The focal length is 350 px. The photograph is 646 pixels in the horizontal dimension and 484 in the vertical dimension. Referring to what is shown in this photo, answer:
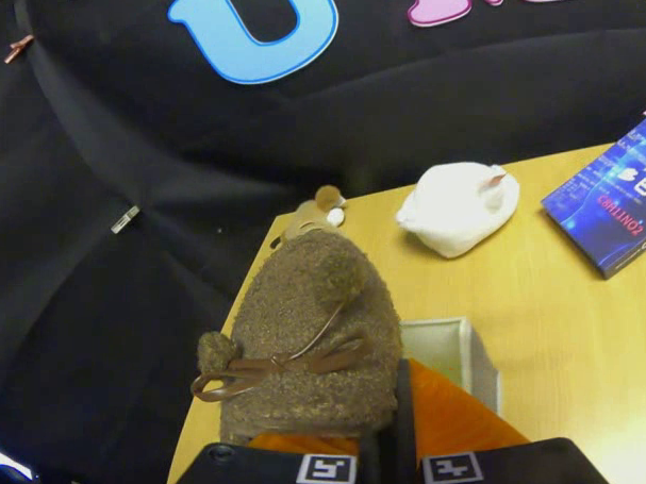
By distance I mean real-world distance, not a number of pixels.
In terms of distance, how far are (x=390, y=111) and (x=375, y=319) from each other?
0.603 m

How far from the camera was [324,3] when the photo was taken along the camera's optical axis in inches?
18.96

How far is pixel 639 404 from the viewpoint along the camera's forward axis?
211mm

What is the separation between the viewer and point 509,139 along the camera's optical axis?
0.610m

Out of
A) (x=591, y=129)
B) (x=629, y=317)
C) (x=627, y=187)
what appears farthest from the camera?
(x=591, y=129)

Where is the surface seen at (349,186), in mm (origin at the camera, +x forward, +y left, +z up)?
(807, -60, 148)

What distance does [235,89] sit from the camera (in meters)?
0.662

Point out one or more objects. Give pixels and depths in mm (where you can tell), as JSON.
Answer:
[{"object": "brown fuzzy shoe", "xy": [312, 336], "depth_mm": 130}, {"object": "blue book", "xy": [634, 193], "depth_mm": 321}, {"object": "small brown toy", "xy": [317, 211], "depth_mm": 674}, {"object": "wooden table", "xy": [573, 336], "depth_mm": 318}, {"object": "storage box", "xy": [485, 370]}]

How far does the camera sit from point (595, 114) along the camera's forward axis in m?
0.508

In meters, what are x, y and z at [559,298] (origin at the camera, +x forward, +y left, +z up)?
(0.361, -0.291, -0.088)

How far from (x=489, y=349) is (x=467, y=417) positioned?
0.332 metres

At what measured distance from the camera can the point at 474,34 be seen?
0.467 meters

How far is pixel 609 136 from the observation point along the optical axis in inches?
20.94

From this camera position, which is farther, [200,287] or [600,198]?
[200,287]

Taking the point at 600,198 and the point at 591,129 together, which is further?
the point at 591,129

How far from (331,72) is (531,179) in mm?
436

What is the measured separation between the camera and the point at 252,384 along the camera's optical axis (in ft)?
0.394

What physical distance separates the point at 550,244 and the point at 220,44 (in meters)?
0.729
